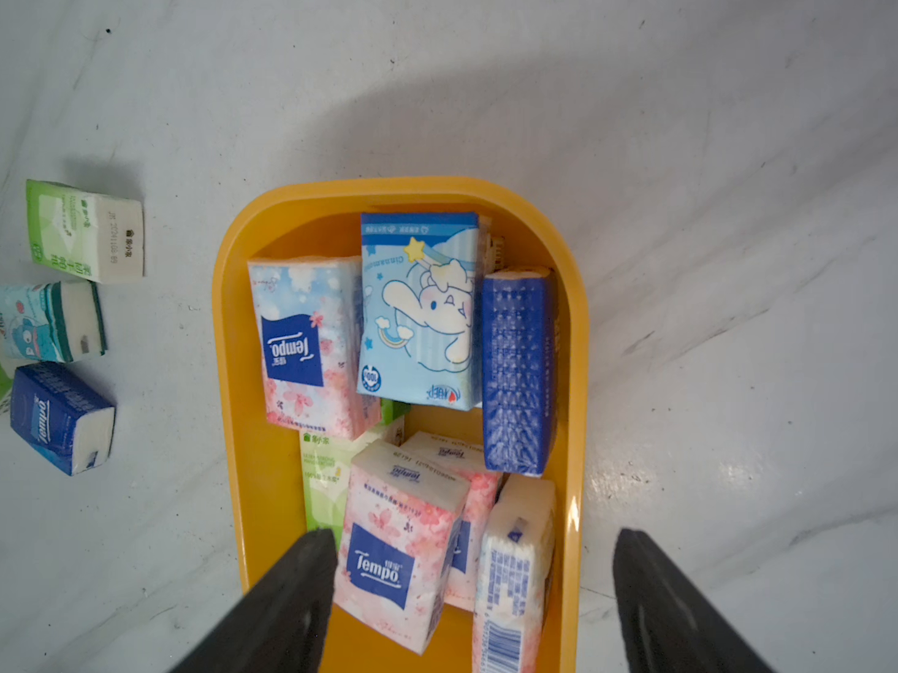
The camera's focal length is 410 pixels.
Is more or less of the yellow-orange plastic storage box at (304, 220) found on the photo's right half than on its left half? less
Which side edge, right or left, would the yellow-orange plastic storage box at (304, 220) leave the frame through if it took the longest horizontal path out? right
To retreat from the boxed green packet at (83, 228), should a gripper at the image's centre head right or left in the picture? right
